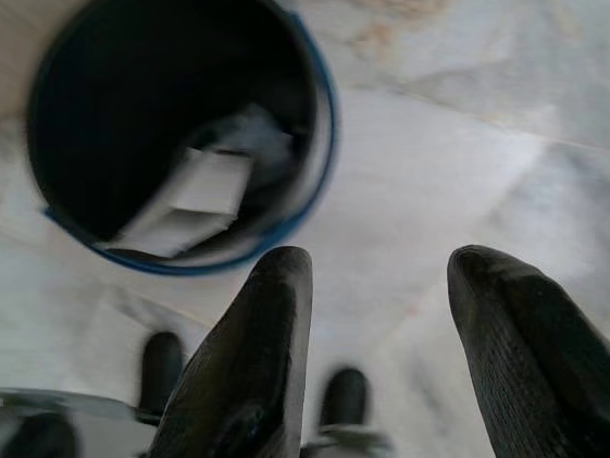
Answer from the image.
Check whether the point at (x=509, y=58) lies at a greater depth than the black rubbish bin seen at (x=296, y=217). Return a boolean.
true
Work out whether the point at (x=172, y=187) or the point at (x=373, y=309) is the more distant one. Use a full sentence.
When the point at (x=172, y=187) and the point at (x=373, y=309) are compared by camera distance, the farther is the point at (x=373, y=309).
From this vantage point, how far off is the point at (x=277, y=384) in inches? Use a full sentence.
The point at (x=277, y=384) has a depth from the camera of 2.2 inches.
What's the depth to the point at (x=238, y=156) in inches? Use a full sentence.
Along the camera's viewing axis, the point at (x=238, y=156) is 22.1 inches out.
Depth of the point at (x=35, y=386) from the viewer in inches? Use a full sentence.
In this image, the depth of the point at (x=35, y=386) is roughly 25.8 inches.
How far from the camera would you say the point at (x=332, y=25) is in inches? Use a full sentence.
The estimated depth of the point at (x=332, y=25) from the camera is 25.9 inches.
